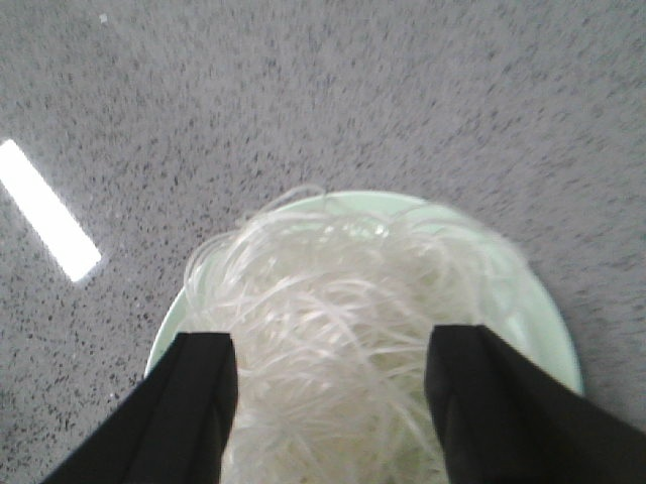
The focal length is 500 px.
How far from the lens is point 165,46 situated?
0.344 metres

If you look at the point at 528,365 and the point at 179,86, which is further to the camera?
the point at 179,86

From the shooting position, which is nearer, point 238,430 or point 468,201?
point 238,430

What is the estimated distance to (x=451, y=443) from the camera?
0.088m

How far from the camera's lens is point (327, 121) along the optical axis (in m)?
0.296

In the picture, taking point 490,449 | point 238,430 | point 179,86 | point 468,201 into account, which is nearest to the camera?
point 490,449

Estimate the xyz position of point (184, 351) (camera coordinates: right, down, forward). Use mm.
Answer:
(-26, 24, 97)

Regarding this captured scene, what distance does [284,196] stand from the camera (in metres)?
0.278

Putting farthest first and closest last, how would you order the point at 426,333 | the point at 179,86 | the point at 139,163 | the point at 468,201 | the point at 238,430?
the point at 179,86 > the point at 139,163 > the point at 468,201 > the point at 426,333 > the point at 238,430

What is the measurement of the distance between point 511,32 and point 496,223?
0.128m

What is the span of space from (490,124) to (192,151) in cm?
17.4

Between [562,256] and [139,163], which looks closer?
[562,256]

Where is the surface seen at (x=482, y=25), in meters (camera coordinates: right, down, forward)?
(0.100, -0.125, 0.306)

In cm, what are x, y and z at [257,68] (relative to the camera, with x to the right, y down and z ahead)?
(-4.0, -10.5, 32.2)

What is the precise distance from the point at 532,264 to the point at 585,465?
0.188m

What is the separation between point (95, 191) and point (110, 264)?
0.052 m

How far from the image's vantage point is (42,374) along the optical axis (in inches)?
10.10

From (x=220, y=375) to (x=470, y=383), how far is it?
4.5cm

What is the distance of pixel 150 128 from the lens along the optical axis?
0.315 m

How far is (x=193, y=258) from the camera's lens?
26.8 centimetres

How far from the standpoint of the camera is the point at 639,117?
26.4 centimetres

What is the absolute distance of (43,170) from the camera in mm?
314

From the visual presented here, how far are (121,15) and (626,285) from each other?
1.189 feet
